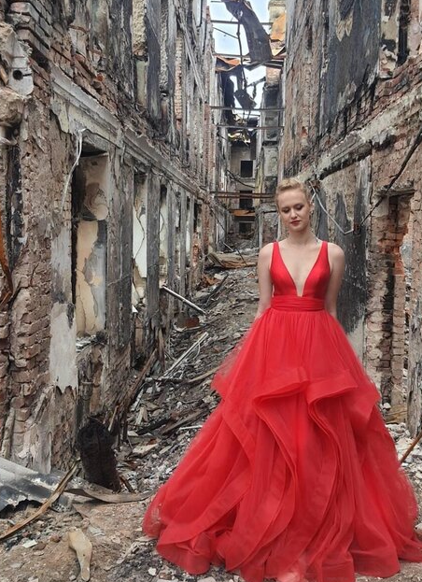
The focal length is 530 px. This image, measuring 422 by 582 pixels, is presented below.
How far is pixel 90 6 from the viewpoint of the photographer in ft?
16.8

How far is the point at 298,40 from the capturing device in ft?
46.1

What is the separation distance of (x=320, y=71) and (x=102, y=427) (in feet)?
28.8

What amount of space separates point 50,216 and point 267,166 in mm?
24275

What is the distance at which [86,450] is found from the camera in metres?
4.07

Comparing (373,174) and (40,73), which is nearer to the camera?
(40,73)

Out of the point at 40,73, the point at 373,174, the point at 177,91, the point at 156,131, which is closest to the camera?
the point at 40,73

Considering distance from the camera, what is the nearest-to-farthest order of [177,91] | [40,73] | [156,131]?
[40,73], [156,131], [177,91]

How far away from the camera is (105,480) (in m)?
4.18

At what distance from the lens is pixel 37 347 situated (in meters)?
3.96

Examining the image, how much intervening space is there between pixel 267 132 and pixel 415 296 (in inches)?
973

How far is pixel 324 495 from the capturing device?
104 inches

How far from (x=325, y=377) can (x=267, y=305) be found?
0.57 meters

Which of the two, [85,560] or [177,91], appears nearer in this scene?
[85,560]

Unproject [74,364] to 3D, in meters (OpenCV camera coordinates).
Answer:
(-1.22, 0.66, 4.85)

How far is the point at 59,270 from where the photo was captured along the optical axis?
4.47 meters

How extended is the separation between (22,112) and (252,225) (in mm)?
39345

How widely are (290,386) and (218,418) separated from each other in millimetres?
530

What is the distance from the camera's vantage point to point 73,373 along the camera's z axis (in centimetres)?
482

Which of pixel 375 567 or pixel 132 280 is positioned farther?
pixel 132 280

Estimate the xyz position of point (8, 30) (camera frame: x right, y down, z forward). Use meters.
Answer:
(-1.32, -1.70, 3.47)

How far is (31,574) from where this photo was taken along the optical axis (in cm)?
292

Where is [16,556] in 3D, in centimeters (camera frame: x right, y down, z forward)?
(-110, 149, 310)
